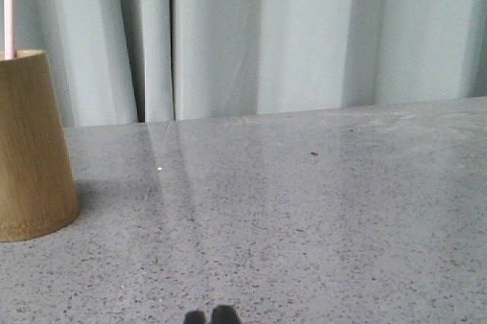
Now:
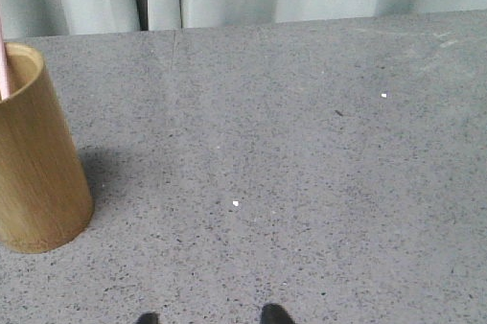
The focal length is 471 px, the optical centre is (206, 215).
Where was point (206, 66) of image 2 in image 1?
[194, 136]
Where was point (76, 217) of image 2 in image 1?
[60, 206]
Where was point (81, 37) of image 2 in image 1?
[85, 127]
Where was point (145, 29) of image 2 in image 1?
[142, 124]
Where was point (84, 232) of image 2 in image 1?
[67, 227]
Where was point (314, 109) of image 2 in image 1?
[291, 153]
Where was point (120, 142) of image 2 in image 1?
[111, 177]
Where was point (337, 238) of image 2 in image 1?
[317, 220]
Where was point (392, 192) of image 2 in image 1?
[367, 192]
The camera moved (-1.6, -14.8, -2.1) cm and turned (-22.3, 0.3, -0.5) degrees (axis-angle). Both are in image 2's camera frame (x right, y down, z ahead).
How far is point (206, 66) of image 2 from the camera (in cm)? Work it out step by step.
Same point in image 1: (194, 136)
Lens distortion: small
Corrected for the turn = (194, 136) rotated by (22.3, -0.3, 0.5) degrees = (191, -77)
Parallax in y = -77 - 66 = -143 px
Pixels from centre = -77 - 215 = -292 px
Depth = (focal length * move down - pixels from centre * move ahead) / parallax = (471 * (-14.8) - (-292) * (-2.1)) / (-143) = (-6970.8 - 613.2) / (-143) = -7584 / (-143) = 53.0 cm
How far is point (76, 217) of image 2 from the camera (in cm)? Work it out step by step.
Same point in image 1: (60, 206)
Lens distortion: small
Corrected for the turn = (60, 206) rotated by (22.3, -0.3, 0.5) degrees = (45, 10)
Parallax in y = 10 - 217 = -207 px
Pixels from centre = 10 - 215 = -205 px
Depth = (focal length * move down - pixels from centre * move ahead) / parallax = (471 * (-14.8) - (-205) * (-2.1)) / (-207) = (-6970.8 - 430.5) / (-207) = -7401.3 / (-207) = 35.8 cm
